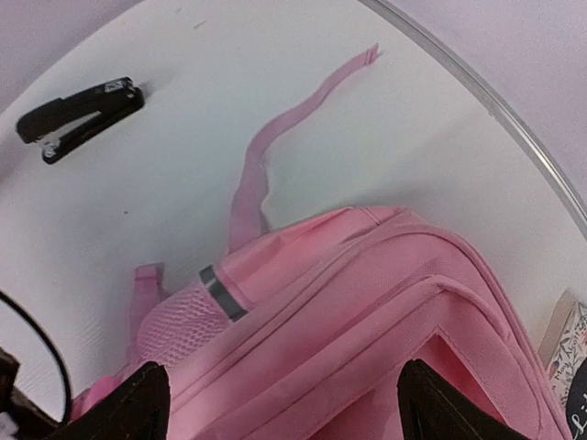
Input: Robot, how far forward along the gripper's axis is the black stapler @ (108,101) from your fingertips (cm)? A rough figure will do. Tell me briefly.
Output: Close to 26 centimeters.
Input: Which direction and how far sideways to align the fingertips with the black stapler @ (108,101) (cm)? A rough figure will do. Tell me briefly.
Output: My estimate is 20 centimeters left.
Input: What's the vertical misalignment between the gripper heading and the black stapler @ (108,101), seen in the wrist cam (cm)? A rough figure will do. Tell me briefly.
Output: Nudge it 7 centimeters up.
